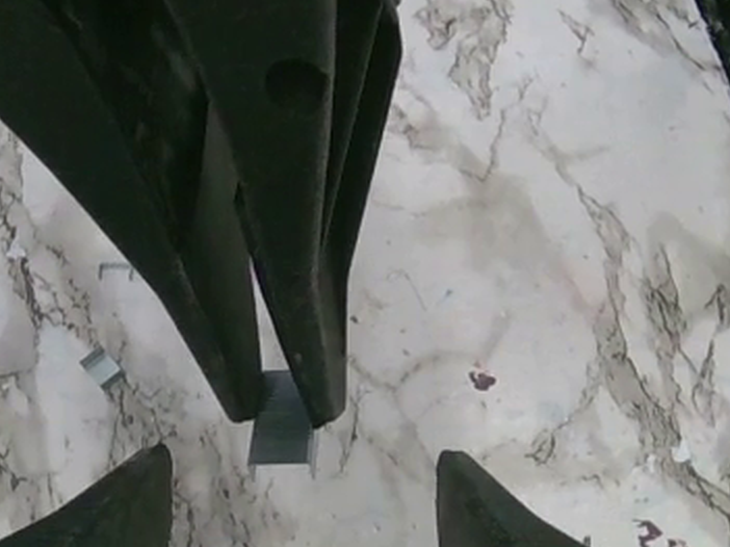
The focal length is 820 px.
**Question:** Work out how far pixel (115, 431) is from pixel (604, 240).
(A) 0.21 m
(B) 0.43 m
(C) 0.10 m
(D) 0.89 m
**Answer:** (A)

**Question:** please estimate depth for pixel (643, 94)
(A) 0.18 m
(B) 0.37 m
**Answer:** (B)

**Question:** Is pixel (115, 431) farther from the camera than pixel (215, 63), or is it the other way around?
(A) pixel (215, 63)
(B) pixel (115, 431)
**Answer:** (B)

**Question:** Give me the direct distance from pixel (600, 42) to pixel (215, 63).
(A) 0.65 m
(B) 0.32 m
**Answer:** (B)

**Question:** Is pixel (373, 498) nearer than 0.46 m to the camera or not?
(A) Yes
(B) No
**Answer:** (A)

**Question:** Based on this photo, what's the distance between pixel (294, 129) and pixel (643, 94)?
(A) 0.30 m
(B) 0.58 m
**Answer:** (A)

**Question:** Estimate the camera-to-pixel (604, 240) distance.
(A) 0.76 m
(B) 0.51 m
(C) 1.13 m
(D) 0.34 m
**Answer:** (D)

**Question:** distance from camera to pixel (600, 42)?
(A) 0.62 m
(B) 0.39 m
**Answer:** (B)

